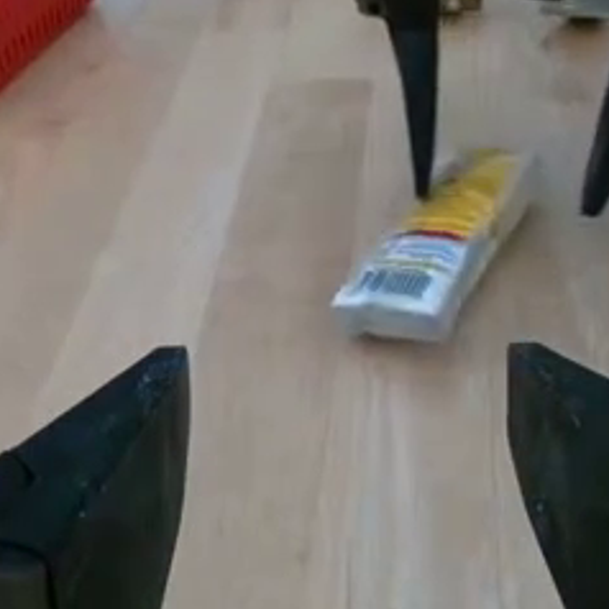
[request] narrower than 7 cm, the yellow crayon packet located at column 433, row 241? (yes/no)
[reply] Yes
